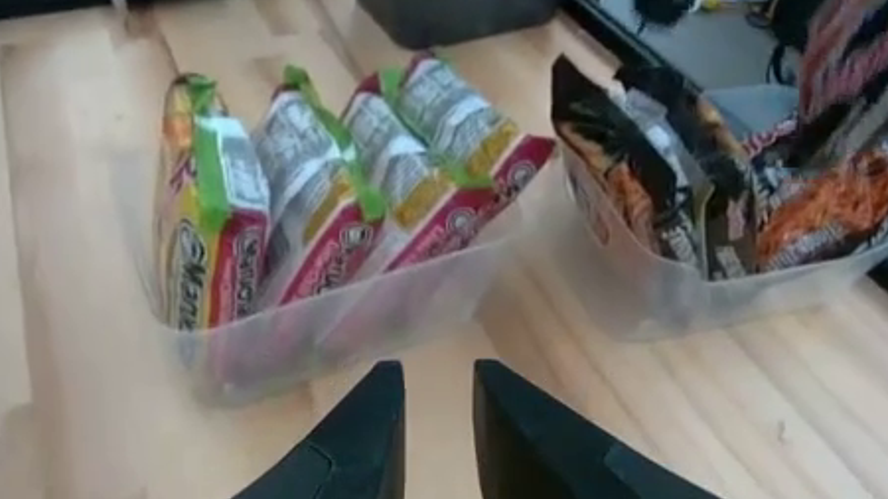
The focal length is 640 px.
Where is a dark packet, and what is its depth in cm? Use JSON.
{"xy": [600, 133], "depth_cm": 34.5}
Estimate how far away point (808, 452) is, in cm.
34.9
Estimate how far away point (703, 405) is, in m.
0.363
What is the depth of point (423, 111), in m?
0.356
